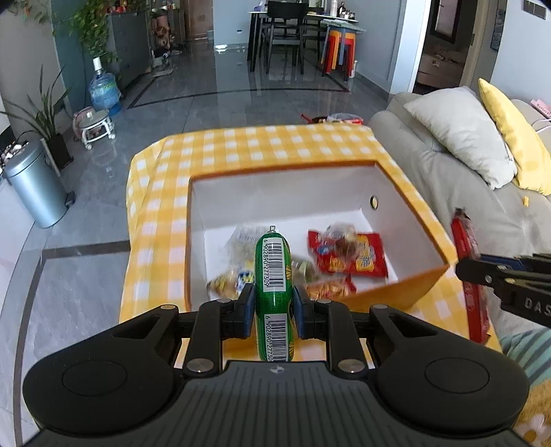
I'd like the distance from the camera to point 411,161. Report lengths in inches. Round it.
Roughly 28 inches.
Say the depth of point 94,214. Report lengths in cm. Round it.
Roughly 98 centimetres.
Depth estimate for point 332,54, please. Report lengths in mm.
Roughly 2163 millimetres.
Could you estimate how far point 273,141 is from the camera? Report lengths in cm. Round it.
Roughly 62 centimetres.
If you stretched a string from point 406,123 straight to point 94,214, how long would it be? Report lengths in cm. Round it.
Roughly 138 centimetres.
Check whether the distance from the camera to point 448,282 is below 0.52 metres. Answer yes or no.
Yes.
